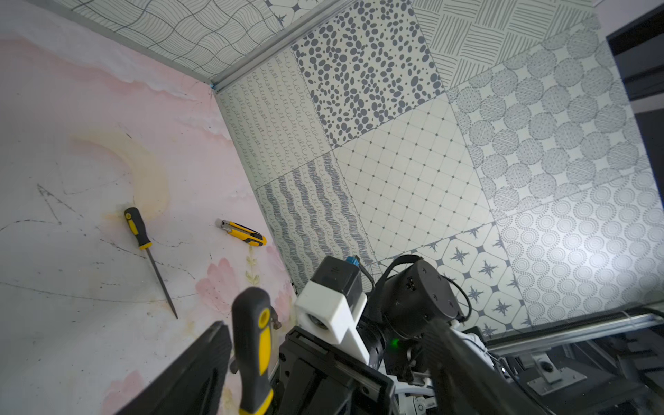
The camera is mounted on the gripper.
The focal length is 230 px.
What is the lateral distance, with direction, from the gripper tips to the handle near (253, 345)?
That's 3.3 centimeters to the left.

